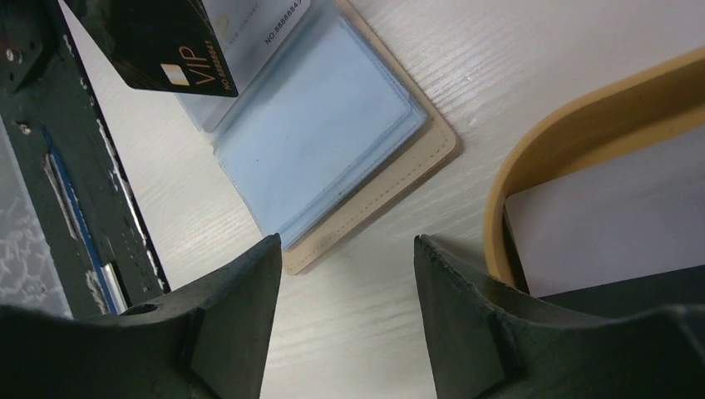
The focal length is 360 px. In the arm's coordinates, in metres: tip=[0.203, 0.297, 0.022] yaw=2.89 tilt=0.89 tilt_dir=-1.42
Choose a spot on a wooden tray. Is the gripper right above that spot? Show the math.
Wooden tray: pixel (647, 108)
Going straight down, the gripper lands at: (363, 234)
Error right in the image ≈ 0.095 m
Error up in the image ≈ 0.046 m
Image right, in the arm's axes = (cos(yaw), sin(yaw)) = (cos(2.89), sin(2.89)) = (-0.969, 0.249)
Image up, in the arm's axes = (-sin(yaw), cos(yaw)) = (-0.249, -0.969)
Move = error right * image right + error up * image up = 0.095 * (-0.969, 0.249) + 0.046 * (-0.249, -0.969) = (-0.104, -0.021) m
Goal = tip + move = (0.203, 0.297) + (-0.104, -0.021) = (0.099, 0.276) m
Length of the move = sqrt((-0.104)^2 + (-0.021)^2) = 0.106 m
Lined up (within 0.02 m)? 0.106 >= 0.02, so no
